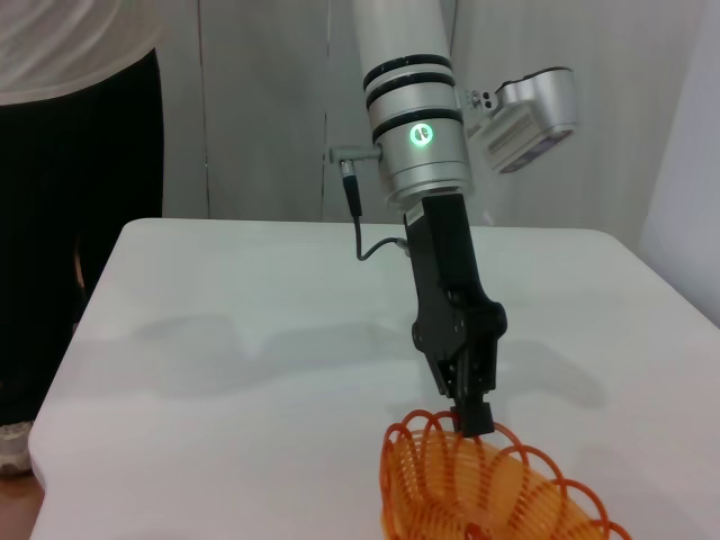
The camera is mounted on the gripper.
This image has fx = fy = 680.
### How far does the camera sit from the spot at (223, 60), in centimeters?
Approximately 201.8 cm

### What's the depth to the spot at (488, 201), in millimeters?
Approximately 1713 mm

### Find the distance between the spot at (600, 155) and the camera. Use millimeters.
Approximately 1123 mm

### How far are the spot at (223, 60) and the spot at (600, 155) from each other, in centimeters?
Approximately 128.0 cm

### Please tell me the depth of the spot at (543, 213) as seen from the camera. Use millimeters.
Approximately 1352 mm

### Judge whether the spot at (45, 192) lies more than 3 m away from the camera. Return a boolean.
False

